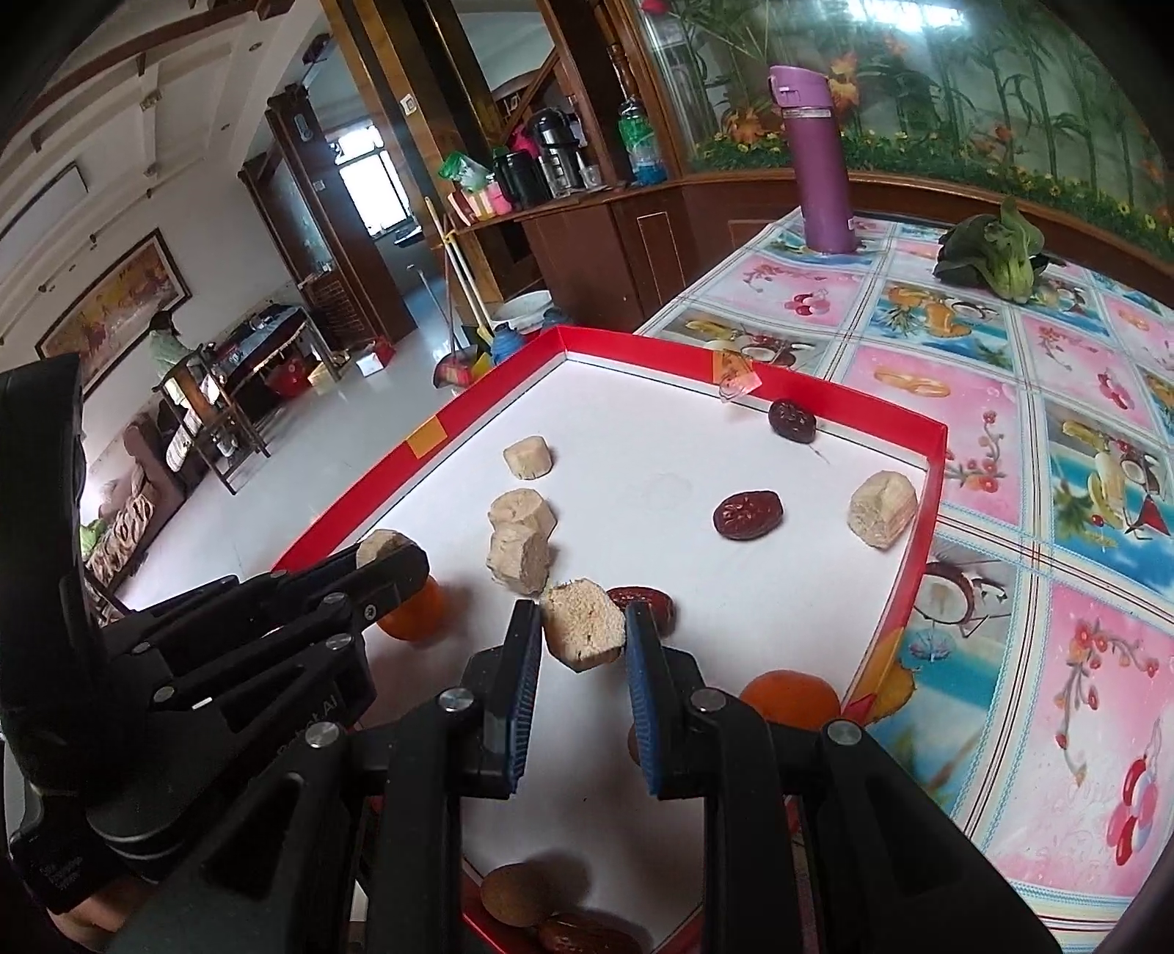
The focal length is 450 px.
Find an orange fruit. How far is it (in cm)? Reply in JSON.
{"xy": [789, 697], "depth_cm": 10.9}
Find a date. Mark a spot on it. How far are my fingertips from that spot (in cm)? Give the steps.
Where the fingertips would meet: pixel (585, 621), depth ≈ 12.9 cm
Date: pixel (748, 514), depth ≈ 17.3 cm
Ahead = object depth - fingertip depth = 17.3 - 12.9 = 4.4 cm
Right of the fingertips ≈ 6.5 cm
Down from the fingertips ≈ -2.9 cm
Distance = √(ahead² + right² + down²) = √(4.4² + 6.5² + (-2.9)²) = 8.4 cm
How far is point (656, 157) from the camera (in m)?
1.11
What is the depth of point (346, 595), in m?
0.12
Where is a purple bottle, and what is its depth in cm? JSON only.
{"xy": [825, 207], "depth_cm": 36.0}
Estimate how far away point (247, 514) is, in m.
2.09
